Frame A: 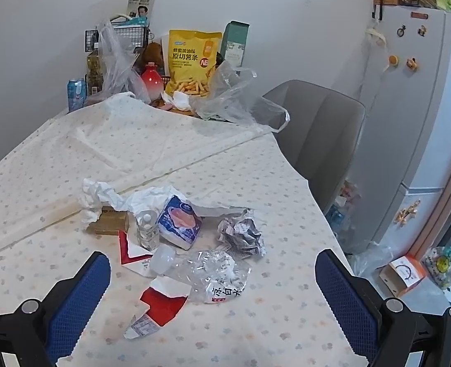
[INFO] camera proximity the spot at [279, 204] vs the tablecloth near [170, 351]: tablecloth near [170, 351]
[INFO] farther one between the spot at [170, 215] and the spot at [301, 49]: spot at [301, 49]
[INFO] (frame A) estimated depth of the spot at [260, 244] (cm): 32
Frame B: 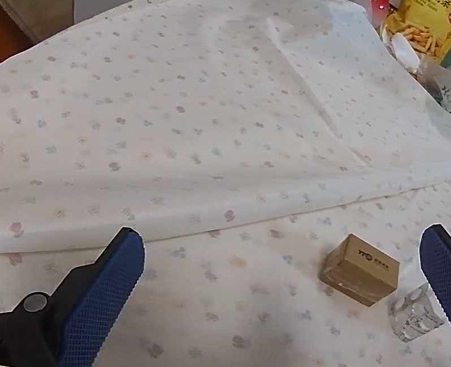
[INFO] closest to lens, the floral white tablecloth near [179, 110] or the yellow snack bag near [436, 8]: floral white tablecloth
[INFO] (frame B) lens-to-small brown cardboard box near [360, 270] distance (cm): 21
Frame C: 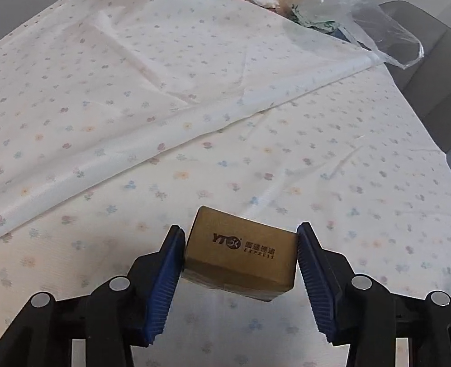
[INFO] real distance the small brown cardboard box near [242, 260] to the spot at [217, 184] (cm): 10
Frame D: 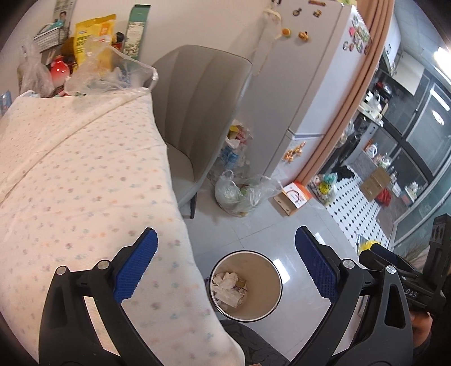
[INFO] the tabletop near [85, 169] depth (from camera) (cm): 21
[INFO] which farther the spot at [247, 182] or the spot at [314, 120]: spot at [247, 182]
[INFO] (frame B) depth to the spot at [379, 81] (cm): 49
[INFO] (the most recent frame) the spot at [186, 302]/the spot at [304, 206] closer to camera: spot at [186, 302]
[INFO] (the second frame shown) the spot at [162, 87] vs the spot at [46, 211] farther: spot at [162, 87]
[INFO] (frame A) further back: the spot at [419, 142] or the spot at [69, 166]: spot at [419, 142]
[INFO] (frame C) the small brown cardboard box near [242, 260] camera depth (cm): 11
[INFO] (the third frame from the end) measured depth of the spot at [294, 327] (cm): 20
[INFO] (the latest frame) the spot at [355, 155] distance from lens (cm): 210
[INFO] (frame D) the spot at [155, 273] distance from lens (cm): 15
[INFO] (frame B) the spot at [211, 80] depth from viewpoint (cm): 33
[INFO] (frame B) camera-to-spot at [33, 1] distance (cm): 36
